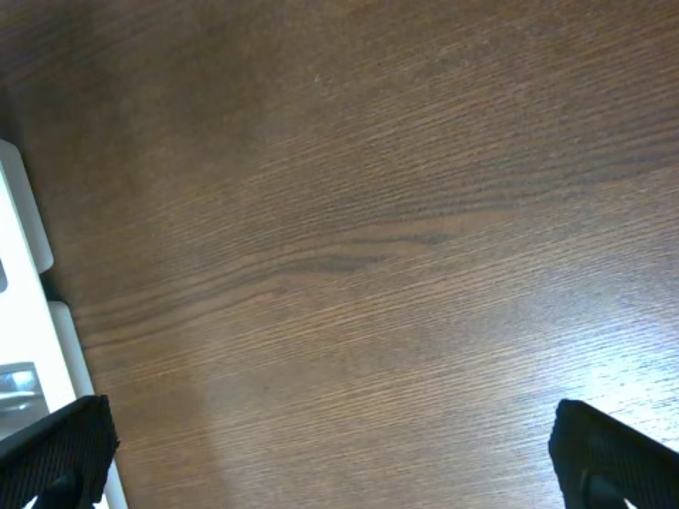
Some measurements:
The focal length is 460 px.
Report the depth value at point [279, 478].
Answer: 29.0cm
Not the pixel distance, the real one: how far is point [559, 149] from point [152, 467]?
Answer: 31.6cm
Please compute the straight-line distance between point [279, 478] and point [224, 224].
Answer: 16.4cm
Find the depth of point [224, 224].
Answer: 27.2cm
